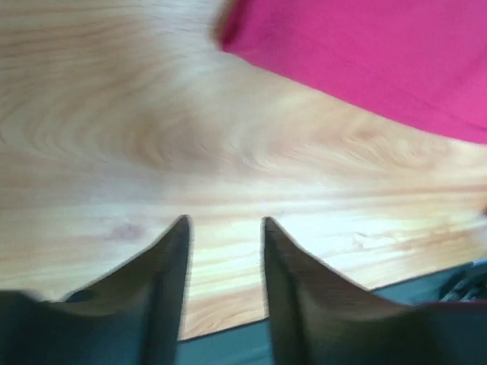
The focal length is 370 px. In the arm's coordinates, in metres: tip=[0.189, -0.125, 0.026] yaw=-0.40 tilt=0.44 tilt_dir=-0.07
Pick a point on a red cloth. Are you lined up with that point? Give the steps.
Red cloth: pixel (409, 31)
Going straight down, the gripper lands at: (203, 187)
Gap right in the image ≈ 0.095 m
Gap up in the image ≈ 0.057 m
Image right, in the arm's axes = (cos(yaw), sin(yaw)) = (cos(-0.40), sin(-0.40)) = (0.921, -0.389)
Image up, in the arm's axes = (-sin(yaw), cos(yaw)) = (0.389, 0.921)
Move = gap right × image right + gap up × image up = 0.095 × (0.921, -0.389) + 0.057 × (0.389, 0.921) = (0.110, 0.016) m
Target = tip + move = (0.189, -0.125) + (0.110, 0.016) = (0.299, -0.109) m
Distance to move = √(0.110² + 0.016²) = 0.111 m
Lined up (within 0.02 m)? 0.111 ≥ 0.02, so no
